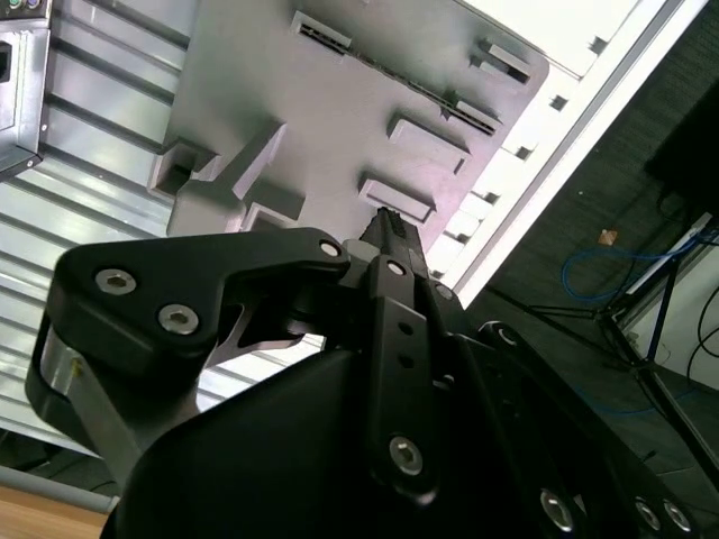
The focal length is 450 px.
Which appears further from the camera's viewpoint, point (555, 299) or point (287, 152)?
point (555, 299)

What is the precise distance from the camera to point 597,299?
137.2 centimetres

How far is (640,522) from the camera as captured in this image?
7.7cm

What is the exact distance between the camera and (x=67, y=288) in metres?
0.07

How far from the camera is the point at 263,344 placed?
114 millimetres

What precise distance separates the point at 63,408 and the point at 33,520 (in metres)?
1.02

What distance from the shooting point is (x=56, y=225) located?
369 mm

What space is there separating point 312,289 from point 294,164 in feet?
0.75

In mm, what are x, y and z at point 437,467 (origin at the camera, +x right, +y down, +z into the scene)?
(12, 31, 67)

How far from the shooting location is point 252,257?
0.10 metres

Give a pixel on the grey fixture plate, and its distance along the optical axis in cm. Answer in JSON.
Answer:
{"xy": [337, 100], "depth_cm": 30.1}

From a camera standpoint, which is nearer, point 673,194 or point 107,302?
point 107,302

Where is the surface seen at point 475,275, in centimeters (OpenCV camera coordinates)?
(10.0, 0.8, 37.9)

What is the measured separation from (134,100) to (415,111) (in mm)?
198

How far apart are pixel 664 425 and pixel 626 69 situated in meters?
1.85

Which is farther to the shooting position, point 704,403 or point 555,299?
point 704,403

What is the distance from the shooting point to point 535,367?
0.12 meters

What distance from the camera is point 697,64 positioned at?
1.00 m
